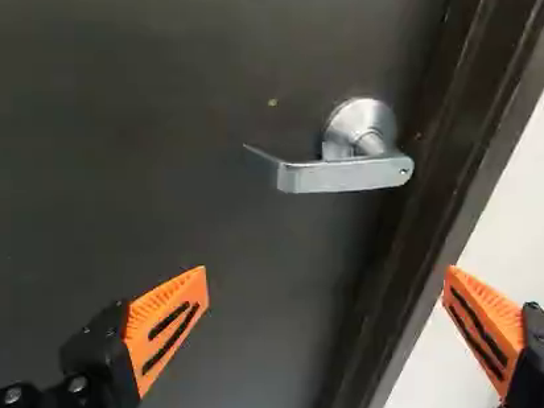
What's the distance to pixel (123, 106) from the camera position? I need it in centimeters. Close to 24.0 cm.
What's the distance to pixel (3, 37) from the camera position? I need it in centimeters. Close to 20.5 cm.
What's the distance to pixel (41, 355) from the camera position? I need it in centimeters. Close to 32.9 cm.
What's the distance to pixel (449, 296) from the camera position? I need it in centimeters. Close to 16.4 cm.
